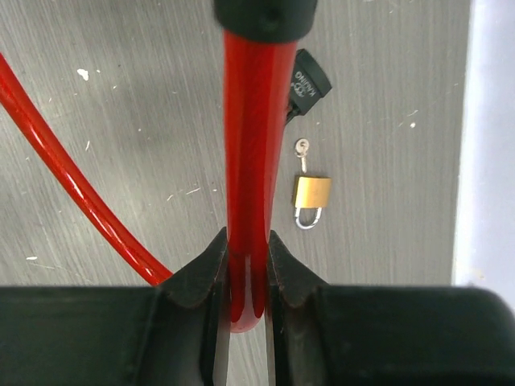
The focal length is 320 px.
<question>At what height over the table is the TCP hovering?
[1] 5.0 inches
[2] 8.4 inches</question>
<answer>[2] 8.4 inches</answer>
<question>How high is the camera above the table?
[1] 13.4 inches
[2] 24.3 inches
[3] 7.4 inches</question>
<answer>[1] 13.4 inches</answer>
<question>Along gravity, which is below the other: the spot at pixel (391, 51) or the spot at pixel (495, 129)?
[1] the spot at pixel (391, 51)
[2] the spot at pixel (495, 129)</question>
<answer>[1] the spot at pixel (391, 51)</answer>
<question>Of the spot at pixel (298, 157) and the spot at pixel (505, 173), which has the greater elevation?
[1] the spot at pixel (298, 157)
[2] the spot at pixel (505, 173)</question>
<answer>[2] the spot at pixel (505, 173)</answer>
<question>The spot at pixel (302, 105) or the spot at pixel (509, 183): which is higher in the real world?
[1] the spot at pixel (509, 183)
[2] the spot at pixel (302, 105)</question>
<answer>[1] the spot at pixel (509, 183)</answer>
